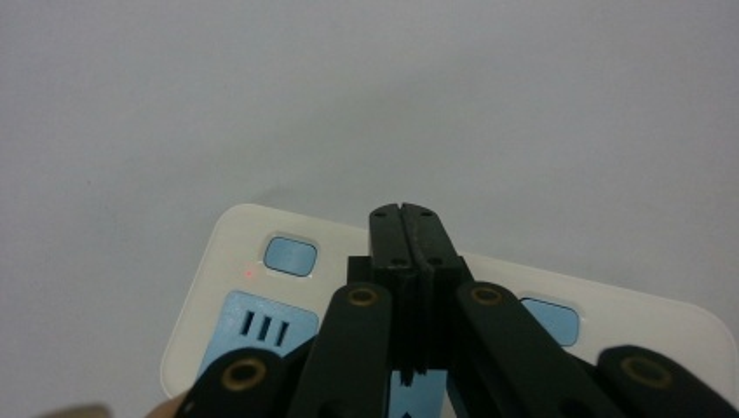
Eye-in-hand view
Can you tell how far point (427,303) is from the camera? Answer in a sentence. Measured from the camera, point (427,303) is 7.8 cm away.
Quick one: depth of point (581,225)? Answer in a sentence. Point (581,225) appears at a camera distance of 15.1 cm.
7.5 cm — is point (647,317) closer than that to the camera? No
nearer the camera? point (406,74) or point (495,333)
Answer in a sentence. For point (406,74) versus point (495,333), closer to the camera is point (495,333).
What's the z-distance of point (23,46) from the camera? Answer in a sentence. Along the camera's viewing axis, point (23,46) is 22.8 cm out.
